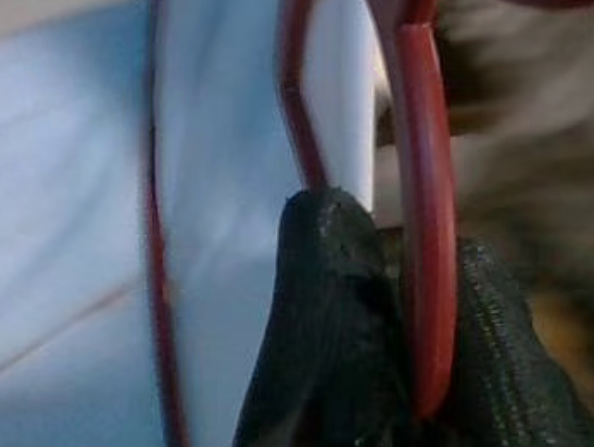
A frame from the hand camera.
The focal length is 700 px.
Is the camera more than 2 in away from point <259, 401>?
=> Yes
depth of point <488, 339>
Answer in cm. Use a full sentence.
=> In camera coordinates, point <488, 339> has a depth of 6.3 cm.
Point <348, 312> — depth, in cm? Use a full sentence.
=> Along the camera's viewing axis, point <348, 312> is 6.6 cm out.
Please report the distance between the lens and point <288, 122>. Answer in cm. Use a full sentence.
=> Seen from the camera, point <288, 122> lies at a depth of 13.3 cm.
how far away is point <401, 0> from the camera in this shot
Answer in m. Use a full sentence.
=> The depth of point <401, 0> is 0.069 m.
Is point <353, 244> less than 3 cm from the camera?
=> No
